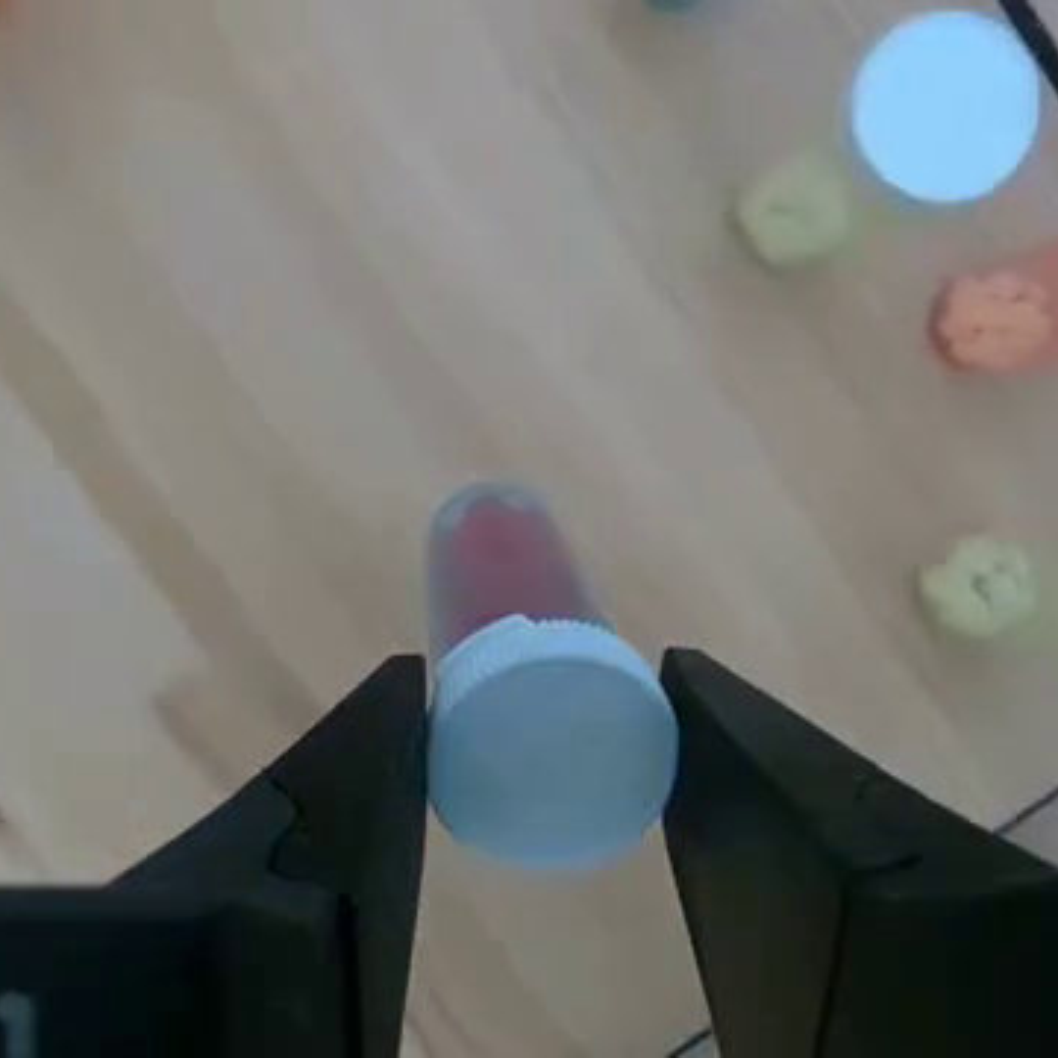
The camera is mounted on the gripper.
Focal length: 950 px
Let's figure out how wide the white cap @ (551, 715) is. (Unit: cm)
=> My estimate is 2.4 centimetres.
